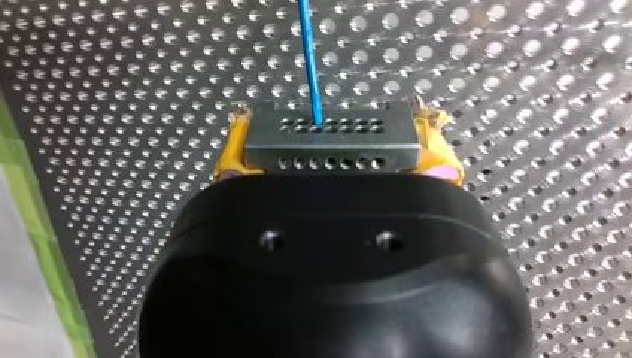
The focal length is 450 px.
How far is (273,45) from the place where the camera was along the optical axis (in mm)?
304

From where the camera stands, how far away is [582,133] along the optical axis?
10.51 inches

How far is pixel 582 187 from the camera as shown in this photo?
280mm

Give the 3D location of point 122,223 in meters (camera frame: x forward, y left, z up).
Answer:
(0.432, 0.185, -0.038)

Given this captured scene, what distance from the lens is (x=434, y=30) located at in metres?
0.268

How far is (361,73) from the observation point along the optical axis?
11.54 inches

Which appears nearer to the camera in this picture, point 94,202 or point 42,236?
point 94,202

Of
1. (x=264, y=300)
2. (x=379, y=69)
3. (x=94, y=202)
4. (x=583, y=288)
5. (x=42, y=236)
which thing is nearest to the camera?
(x=264, y=300)

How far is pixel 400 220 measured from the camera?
83 mm

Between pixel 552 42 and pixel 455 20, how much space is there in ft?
0.179

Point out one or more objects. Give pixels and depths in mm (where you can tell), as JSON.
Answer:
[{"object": "blue cable", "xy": [310, 60]}, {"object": "grey metal connector", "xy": [333, 137], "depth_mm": 121}]

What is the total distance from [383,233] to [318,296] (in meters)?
0.018

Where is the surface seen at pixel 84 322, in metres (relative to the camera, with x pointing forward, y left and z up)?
(0.528, 0.272, -0.164)

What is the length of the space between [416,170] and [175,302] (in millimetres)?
72

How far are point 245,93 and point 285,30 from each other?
0.056 meters

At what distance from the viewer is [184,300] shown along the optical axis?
0.247 ft

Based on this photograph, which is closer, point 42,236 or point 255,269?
point 255,269

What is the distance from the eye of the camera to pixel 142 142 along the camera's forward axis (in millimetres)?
379
